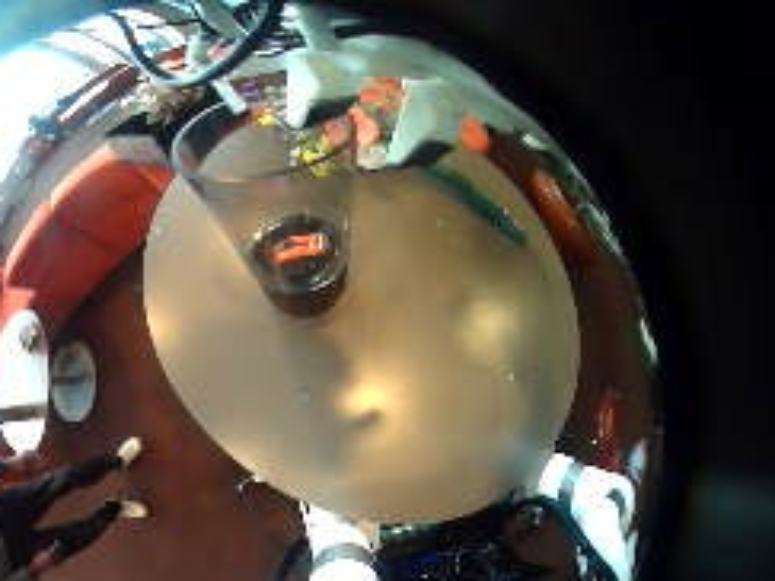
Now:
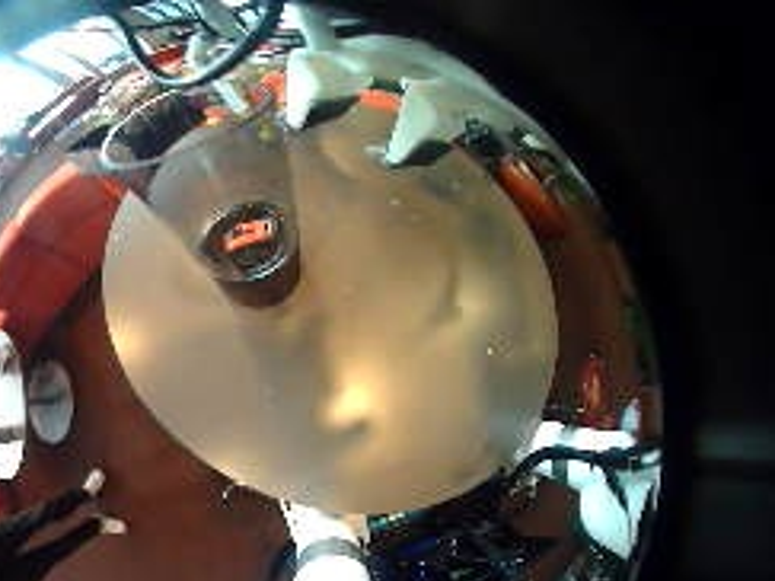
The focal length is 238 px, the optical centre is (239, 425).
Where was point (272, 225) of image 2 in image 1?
[324, 239]
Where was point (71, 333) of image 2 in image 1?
[98, 316]
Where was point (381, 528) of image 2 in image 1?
[392, 538]
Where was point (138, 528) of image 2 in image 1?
[155, 514]
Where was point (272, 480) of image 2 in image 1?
[293, 480]
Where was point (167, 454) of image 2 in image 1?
[187, 443]
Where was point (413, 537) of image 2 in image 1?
[419, 550]
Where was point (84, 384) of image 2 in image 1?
[108, 367]
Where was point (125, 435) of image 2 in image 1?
[147, 421]
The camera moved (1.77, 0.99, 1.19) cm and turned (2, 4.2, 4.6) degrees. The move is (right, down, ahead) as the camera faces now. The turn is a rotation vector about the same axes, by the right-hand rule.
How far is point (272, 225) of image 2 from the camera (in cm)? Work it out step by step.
Same point in image 1: (324, 239)
Lens distortion: too large to triangulate
Depth ~ 15.6 cm
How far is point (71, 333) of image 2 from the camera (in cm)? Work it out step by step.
Same point in image 1: (98, 316)
Lens distortion: too large to triangulate
Depth ~ 136.5 cm
